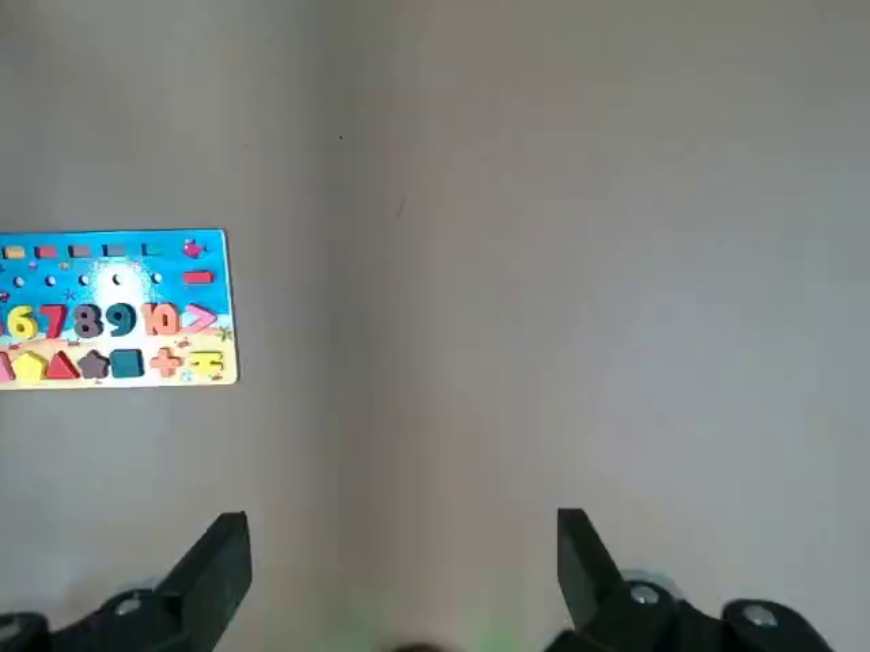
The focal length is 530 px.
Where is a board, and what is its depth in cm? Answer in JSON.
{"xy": [106, 309], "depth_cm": 59.9}
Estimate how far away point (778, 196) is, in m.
0.58
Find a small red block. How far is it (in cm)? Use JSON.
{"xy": [61, 370], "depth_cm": 61.0}
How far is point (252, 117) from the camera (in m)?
0.57
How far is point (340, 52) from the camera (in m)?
0.55
